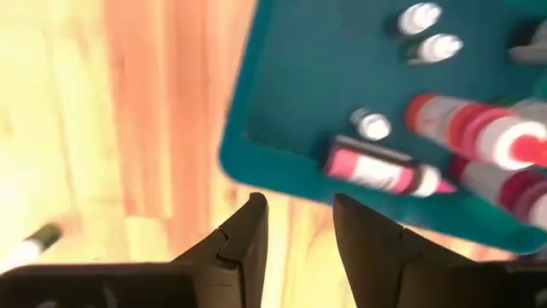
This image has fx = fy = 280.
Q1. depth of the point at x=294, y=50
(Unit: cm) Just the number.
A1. 22.3

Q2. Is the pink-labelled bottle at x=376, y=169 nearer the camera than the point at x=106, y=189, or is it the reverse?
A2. pink-labelled bottle at x=376, y=169

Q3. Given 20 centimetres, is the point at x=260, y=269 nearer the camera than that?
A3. yes

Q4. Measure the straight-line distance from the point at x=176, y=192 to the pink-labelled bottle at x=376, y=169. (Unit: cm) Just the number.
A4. 17.8

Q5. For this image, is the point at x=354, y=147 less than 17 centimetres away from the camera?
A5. no

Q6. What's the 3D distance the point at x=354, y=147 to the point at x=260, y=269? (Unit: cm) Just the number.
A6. 15.4

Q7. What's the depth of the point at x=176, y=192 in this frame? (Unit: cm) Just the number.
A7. 25.7

